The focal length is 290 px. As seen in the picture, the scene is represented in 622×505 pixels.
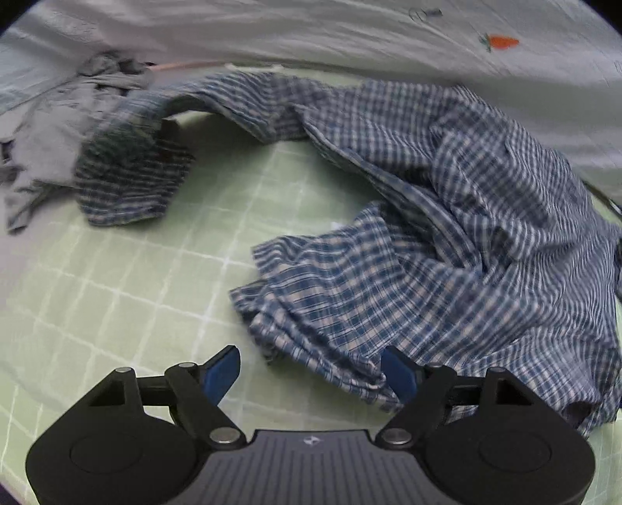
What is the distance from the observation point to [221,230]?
9.36 inches

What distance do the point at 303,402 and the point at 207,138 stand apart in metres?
0.285

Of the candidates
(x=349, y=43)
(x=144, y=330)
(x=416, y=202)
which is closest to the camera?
(x=144, y=330)

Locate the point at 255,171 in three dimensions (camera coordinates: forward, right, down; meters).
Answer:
(0.274, -0.052, -0.110)

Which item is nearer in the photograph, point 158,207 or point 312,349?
point 312,349

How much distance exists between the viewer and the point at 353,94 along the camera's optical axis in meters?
0.274

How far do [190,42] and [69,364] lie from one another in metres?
0.506

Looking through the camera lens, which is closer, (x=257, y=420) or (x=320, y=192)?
(x=257, y=420)

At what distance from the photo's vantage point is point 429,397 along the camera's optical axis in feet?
0.253

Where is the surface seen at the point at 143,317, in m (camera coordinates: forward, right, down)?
(0.197, -0.123, 0.025)

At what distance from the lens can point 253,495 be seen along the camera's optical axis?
43 mm

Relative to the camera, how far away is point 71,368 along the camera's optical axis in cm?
16.9

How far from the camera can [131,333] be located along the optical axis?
0.625 ft

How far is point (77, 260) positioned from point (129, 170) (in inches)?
3.92

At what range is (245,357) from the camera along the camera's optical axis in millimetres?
195

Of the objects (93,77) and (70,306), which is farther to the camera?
(93,77)

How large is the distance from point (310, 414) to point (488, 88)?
0.526m

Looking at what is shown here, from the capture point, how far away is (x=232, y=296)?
209mm

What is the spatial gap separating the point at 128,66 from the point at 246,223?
43.6 cm

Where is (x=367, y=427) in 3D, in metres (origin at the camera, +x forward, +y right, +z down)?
(0.184, 0.041, 0.098)

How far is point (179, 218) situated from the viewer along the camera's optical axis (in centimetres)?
23.9

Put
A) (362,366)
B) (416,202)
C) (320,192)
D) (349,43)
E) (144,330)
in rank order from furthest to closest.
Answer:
(349,43) > (320,192) > (416,202) > (144,330) > (362,366)
